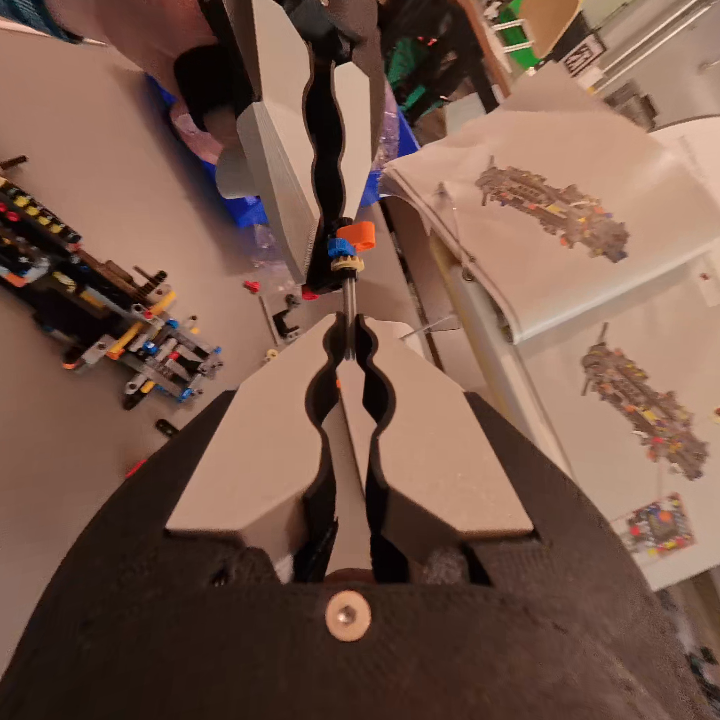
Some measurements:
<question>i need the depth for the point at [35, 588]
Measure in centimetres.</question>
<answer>21.6 cm</answer>
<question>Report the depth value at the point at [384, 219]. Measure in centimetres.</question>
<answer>62.1 cm</answer>
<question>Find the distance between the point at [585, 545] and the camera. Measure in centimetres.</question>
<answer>6.3 cm</answer>
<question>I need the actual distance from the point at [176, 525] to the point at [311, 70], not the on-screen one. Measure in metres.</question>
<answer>0.166 m</answer>
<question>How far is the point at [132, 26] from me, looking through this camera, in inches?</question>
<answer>6.8 in</answer>
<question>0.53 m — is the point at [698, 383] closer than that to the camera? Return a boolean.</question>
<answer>True</answer>
